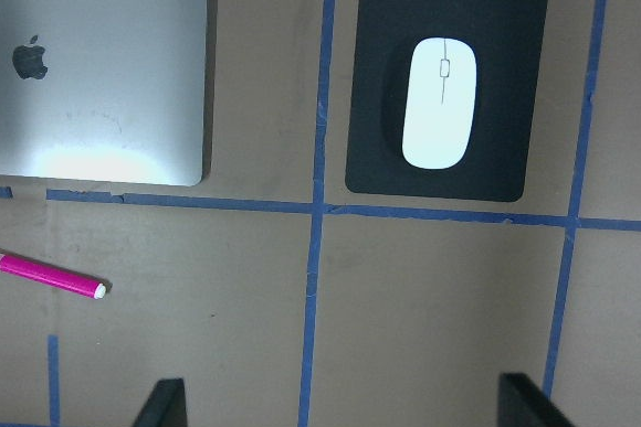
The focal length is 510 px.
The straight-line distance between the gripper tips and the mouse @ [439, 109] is 330 millimetres.
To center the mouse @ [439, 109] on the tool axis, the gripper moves 106 millimetres to the right and 106 millimetres up.
